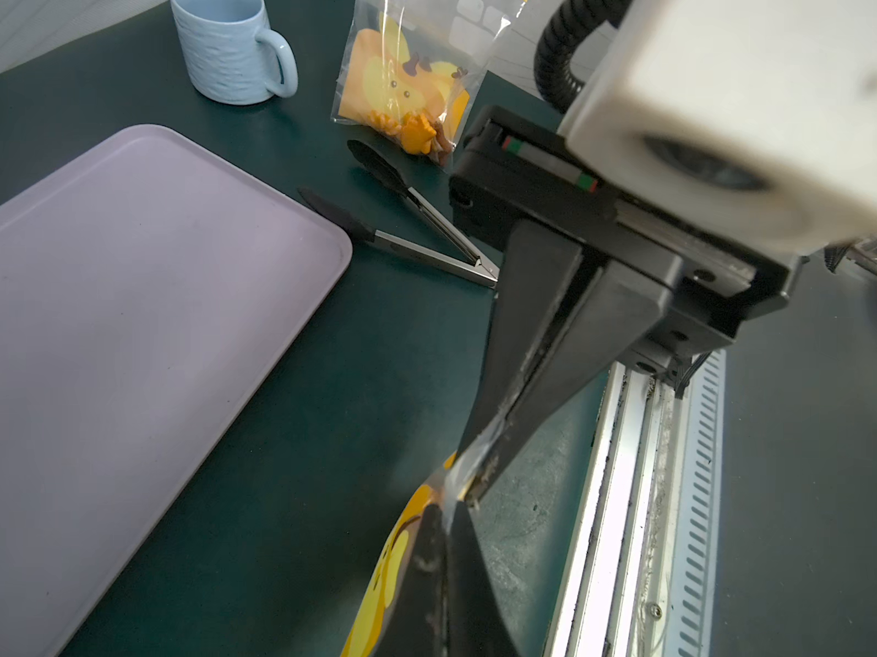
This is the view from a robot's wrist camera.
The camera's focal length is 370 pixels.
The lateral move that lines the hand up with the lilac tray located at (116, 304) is 27.8cm left.
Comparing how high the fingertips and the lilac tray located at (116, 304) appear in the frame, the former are lower.
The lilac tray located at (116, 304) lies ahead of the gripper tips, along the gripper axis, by 22.4cm.
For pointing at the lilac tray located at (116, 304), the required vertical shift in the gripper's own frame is down.
